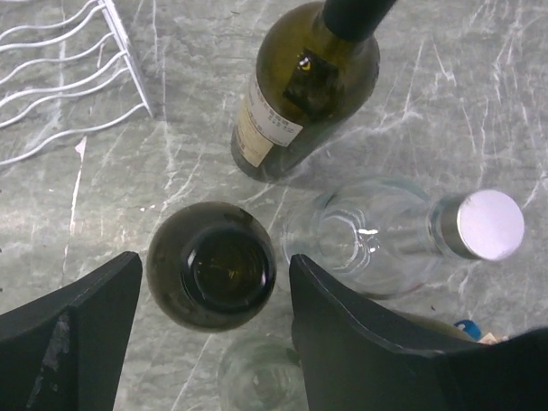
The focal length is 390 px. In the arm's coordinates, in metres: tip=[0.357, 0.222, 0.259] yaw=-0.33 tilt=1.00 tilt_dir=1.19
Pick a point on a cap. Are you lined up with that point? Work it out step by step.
Cap: pixel (482, 216)
Going straight down, the gripper lands at: (212, 259)
Offset right in the image ≈ 0.123 m
Offset up in the image ≈ 0.019 m
Image right, in the arm's axes = (cos(yaw), sin(yaw)) = (cos(-0.33), sin(-0.33)) = (0.946, -0.324)
Image up, in the arm's axes = (-sin(yaw), cos(yaw)) = (0.324, 0.946)
Move = offset right × image right + offset up × image up = 0.123 × (0.946, -0.324) + 0.019 × (0.324, 0.946) = (0.123, -0.022) m
Target = tip + move = (0.357, 0.222) + (0.123, -0.022) = (0.480, 0.200) m
Length of the move = √(0.123² + (-0.022)²) = 0.125 m
Lined up (within 0.02 m)? 0.125 ≥ 0.02, so no
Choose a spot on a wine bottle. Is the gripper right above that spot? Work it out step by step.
Wine bottle: pixel (317, 67)
Going straight down, the gripper lands at: (212, 259)
Offset right in the image ≈ 0.058 m
Offset up in the image ≈ 0.102 m
Image right, in the arm's axes = (cos(yaw), sin(yaw)) = (cos(-0.33), sin(-0.33)) = (0.946, -0.324)
Image up, in the arm's axes = (-sin(yaw), cos(yaw)) = (0.324, 0.946)
Move = offset right × image right + offset up × image up = 0.058 × (0.946, -0.324) + 0.102 × (0.324, 0.946) = (0.088, 0.078) m
Target = tip + move = (0.357, 0.222) + (0.088, 0.078) = (0.445, 0.300) m
Length of the move = √(0.088² + 0.078²) = 0.118 m
Lined up (within 0.02 m)? 0.118 ≥ 0.02, so no
